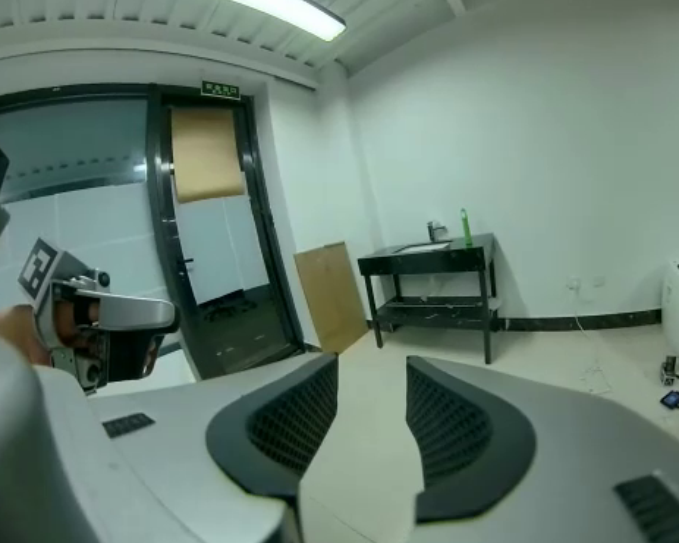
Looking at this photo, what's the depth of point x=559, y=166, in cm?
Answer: 100.0 cm.
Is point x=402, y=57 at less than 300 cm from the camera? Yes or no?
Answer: Yes.
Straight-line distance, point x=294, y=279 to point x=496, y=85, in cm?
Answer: 241.6 cm.
